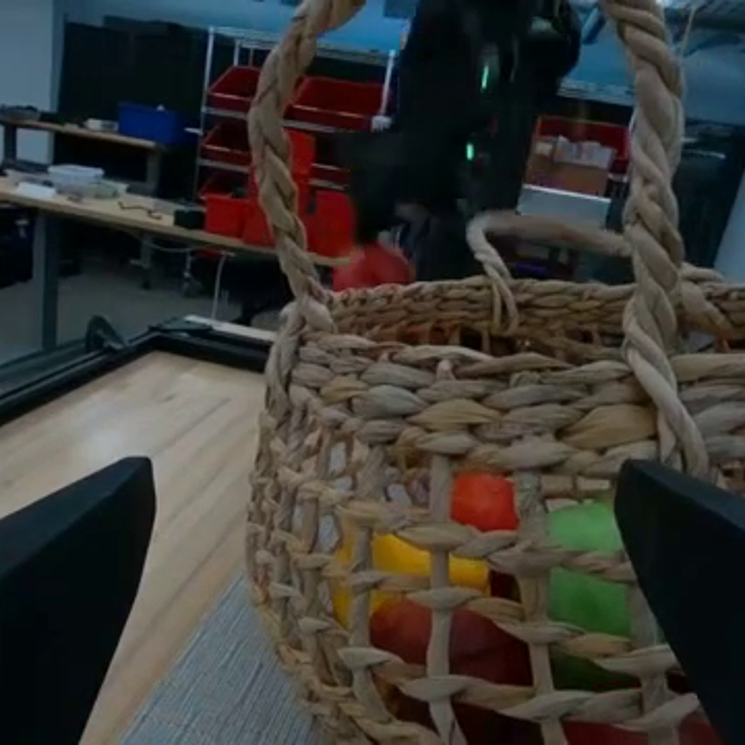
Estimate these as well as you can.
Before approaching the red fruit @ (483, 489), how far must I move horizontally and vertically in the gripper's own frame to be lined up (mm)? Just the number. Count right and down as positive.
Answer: [+24, +22]
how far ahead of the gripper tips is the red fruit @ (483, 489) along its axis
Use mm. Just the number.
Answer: 42
